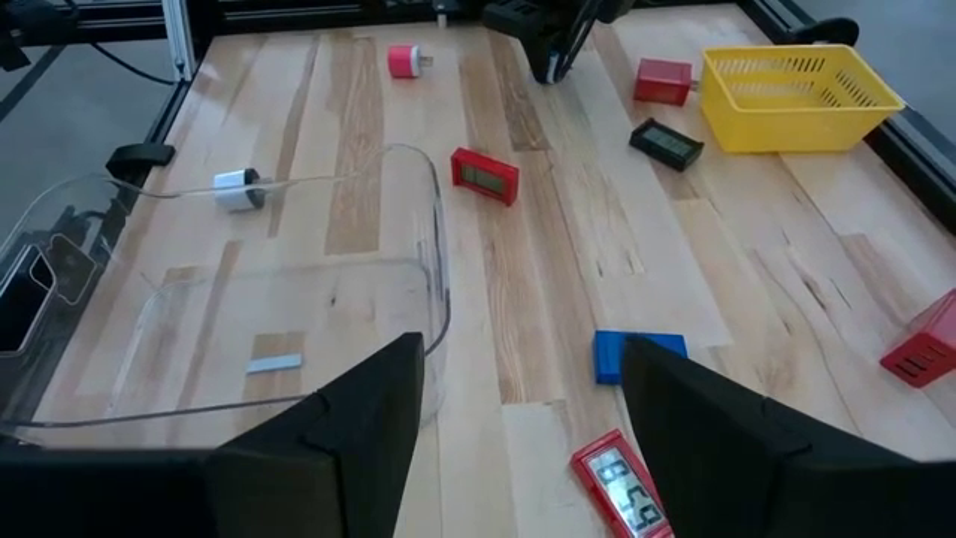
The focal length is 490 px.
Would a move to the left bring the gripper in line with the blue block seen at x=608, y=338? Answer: Nope.
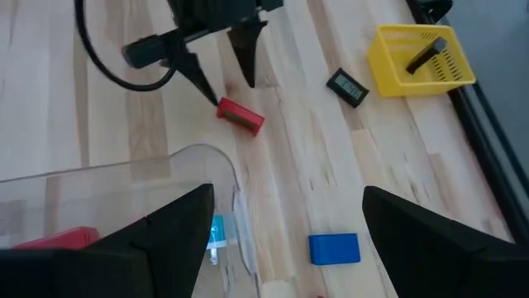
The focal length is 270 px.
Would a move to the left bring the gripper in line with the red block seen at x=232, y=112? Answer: Yep.
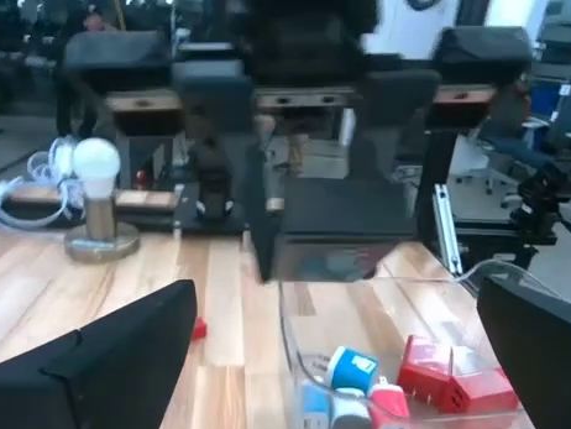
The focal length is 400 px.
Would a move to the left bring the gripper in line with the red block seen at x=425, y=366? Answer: Nope.
